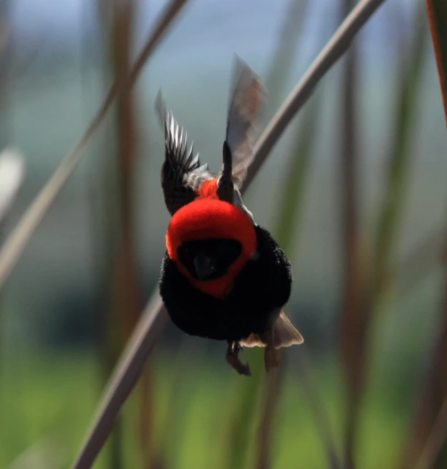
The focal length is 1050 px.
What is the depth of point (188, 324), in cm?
37.7
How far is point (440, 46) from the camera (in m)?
0.299
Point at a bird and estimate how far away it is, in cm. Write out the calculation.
Pixel: (222, 238)
Edges: (237, 56), (239, 373)
Size in the image = sqrt((239 - 237)^2 + (373 - 56)^2) = 317 px
True size ≈ 11.3 cm
Depth = focal length * true size / size in the image = 1050 * 11.3 / 317 = 37.4 cm
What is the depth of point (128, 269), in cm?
44.9
